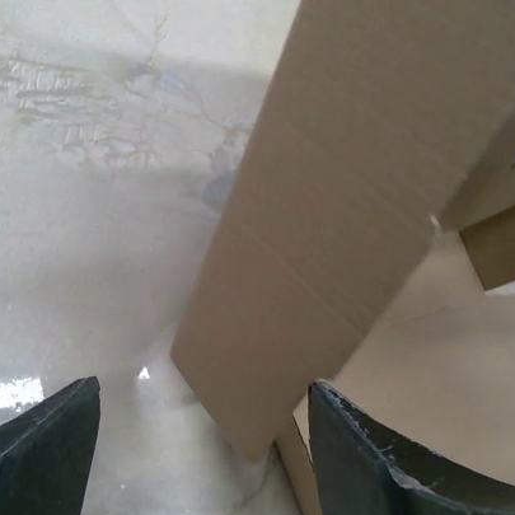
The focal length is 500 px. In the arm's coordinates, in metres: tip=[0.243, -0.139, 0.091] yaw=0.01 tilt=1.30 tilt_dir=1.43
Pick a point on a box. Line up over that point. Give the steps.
Box: at (406, 108)
Going straight down, the gripper lands at: (116, 433)
Gap right in the picture ≈ 0.016 m
Gap up in the picture ≈ 0.054 m
Picture right, in the arm's axes = (cos(yaw), sin(yaw)) = (cos(0.01), sin(0.01)) = (1.000, 0.010)
Picture up, in the arm's axes = (-sin(yaw), cos(yaw)) = (-0.010, 1.000)
Move = gap right * picture right + gap up * picture up = 0.016 * (1.000, 0.010) + 0.054 * (-0.010, 1.000) = (0.015, 0.054) m
New position = tip + move = (0.243, -0.139) + (0.015, 0.054) = (0.258, -0.085) m
Length of the move = sqrt(0.015^2 + 0.054^2) = 0.056 m
Lined up already (within 0.02 m)? 0.056 >= 0.02, so no
